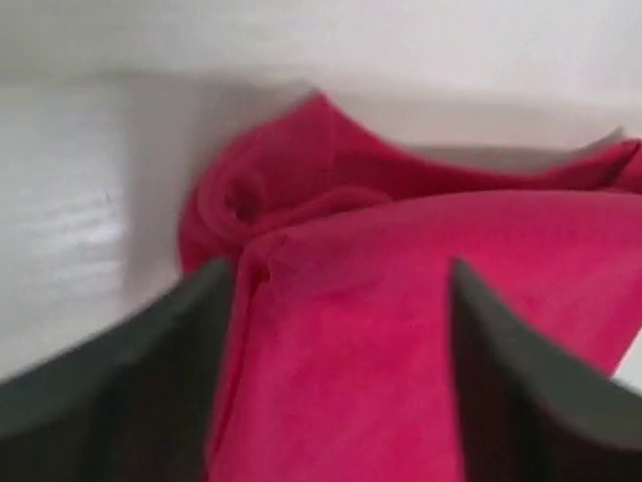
[request] Between the spot at pixel column 106, row 199 and the magenta cloth at pixel column 403, row 352, what's the distance?
[reply] Around 10.2 centimeters.
[request] From the camera, how far is the magenta cloth at pixel column 403, row 352?
[reply] Close to 23.4 centimeters.
[request] In the actual world, the spot at pixel column 65, row 388 is how far from the spot at pixel column 304, row 80?
[reply] Just about 14.0 centimeters.
[request] Which object has the greater depth, the spot at pixel column 65, row 388 or the spot at pixel column 304, row 80?
[reply] The spot at pixel column 304, row 80, I'd say.
[request] the depth at the spot at pixel column 106, row 199?
[reply] Somewhere near 19.0 centimeters.
